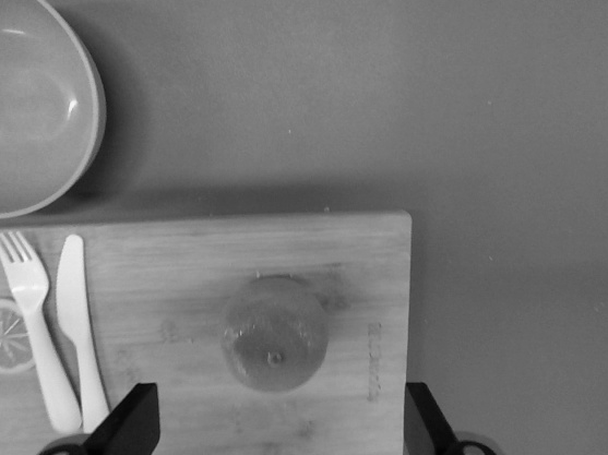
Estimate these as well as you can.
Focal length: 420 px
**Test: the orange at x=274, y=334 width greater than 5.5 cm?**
yep

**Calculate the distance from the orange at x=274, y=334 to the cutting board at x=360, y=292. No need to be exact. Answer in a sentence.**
Measured point to point, the orange at x=274, y=334 and the cutting board at x=360, y=292 are 8 cm apart.

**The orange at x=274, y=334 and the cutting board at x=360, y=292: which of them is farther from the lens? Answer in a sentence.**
Between the orange at x=274, y=334 and the cutting board at x=360, y=292, the object deeper in the scene is the cutting board.

